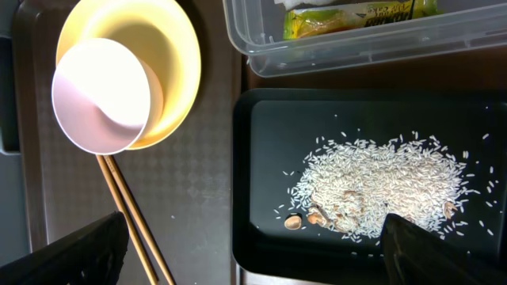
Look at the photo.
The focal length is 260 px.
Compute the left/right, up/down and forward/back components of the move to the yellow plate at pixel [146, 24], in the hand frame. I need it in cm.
Left 12.2cm, then up 7.2cm, then forward 25.0cm.
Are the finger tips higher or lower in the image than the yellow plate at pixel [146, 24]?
Lower.
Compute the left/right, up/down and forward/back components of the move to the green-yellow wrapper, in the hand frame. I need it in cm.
Right 5.9cm, then up 7.4cm, then forward 19.3cm.
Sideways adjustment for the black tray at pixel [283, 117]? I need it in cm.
Right 3.4cm.
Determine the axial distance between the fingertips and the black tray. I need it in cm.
18.9cm.
